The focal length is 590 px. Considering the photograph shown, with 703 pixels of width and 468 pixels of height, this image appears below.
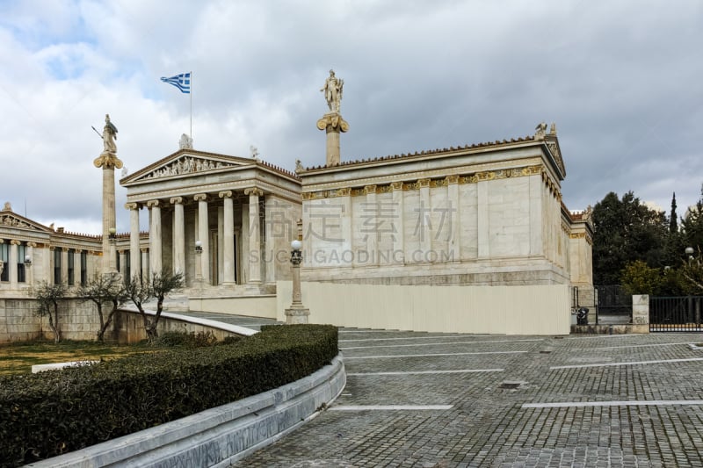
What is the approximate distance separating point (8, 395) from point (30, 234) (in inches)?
2518

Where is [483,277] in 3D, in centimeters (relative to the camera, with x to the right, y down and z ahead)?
(752, 250, 3362)

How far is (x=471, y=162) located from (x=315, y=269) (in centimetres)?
1204

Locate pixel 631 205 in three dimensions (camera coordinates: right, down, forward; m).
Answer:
(35.80, -3.71, 75.62)

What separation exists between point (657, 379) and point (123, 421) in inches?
447

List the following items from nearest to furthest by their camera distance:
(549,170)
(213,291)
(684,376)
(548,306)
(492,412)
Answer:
(492,412) < (684,376) < (548,306) < (549,170) < (213,291)

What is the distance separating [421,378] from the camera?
47.2 feet

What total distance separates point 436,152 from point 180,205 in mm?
21282

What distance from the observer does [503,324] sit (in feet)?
90.8

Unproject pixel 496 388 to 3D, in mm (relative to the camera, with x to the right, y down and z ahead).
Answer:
(3106, 3323, 12703)

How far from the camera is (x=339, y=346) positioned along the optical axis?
22.0 metres

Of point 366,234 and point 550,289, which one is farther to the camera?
point 366,234

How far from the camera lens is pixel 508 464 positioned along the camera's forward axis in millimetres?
7301

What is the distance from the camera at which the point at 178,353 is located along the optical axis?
926cm

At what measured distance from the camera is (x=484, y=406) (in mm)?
10891

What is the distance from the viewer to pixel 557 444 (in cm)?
807

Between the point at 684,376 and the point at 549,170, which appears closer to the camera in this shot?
the point at 684,376

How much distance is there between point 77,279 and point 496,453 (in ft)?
224

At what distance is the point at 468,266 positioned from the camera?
112 ft

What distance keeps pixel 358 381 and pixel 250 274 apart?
30.1 meters

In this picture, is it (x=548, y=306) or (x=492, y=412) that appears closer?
(x=492, y=412)

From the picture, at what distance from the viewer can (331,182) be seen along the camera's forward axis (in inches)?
1526

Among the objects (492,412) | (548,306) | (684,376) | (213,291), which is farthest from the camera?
(213,291)
